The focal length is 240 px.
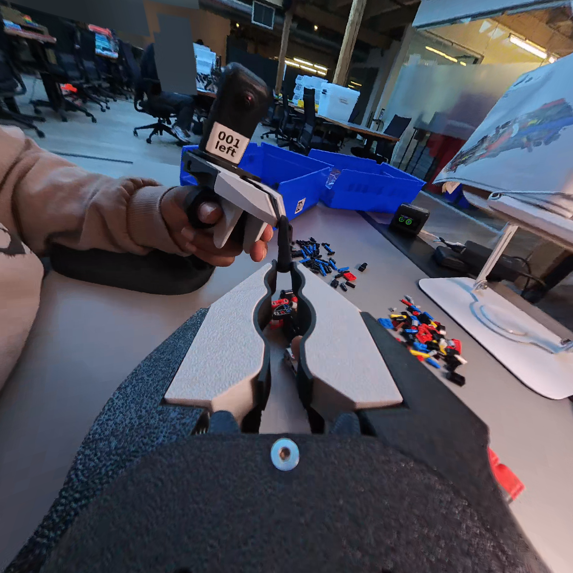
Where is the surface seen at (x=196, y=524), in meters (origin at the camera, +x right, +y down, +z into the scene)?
(-0.015, 0.040, 0.041)

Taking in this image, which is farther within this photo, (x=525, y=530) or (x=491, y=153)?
(x=491, y=153)

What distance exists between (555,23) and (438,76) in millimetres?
1402

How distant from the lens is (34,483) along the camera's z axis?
14.7cm

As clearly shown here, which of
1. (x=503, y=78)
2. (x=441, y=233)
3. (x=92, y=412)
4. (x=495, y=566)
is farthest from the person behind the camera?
(x=503, y=78)

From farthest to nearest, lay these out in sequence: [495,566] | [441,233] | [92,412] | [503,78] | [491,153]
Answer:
[503,78] > [441,233] > [491,153] > [92,412] > [495,566]

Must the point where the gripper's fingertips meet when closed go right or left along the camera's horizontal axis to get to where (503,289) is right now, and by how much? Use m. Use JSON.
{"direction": "right", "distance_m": 0.430}

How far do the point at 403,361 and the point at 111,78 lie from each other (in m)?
6.861

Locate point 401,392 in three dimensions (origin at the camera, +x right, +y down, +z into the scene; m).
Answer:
(0.031, 0.029, 0.066)

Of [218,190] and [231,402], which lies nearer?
[231,402]

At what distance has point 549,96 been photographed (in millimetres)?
314

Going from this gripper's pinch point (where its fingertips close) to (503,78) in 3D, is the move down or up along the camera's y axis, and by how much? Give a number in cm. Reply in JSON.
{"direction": "up", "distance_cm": 298.3}

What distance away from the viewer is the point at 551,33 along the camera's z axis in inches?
128.48

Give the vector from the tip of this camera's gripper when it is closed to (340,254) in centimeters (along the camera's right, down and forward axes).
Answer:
(10.2, -4.7, 30.6)

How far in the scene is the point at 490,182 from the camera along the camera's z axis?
1.098 feet

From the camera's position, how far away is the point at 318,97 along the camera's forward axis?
414.0 centimetres

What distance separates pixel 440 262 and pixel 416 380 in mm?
528

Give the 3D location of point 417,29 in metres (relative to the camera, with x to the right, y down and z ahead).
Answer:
(2.489, -4.895, 4.583)

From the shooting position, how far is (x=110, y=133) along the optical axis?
10.598 ft

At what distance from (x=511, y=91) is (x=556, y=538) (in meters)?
0.560

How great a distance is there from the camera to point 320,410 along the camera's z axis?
0.074 meters

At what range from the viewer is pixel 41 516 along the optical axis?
0.453ft

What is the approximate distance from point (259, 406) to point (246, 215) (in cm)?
17.1

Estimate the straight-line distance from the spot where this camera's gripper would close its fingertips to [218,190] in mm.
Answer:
82

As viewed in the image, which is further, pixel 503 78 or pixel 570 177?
pixel 503 78

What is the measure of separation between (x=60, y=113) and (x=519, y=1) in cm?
614.1

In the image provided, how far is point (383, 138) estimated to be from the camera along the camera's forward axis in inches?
123.38
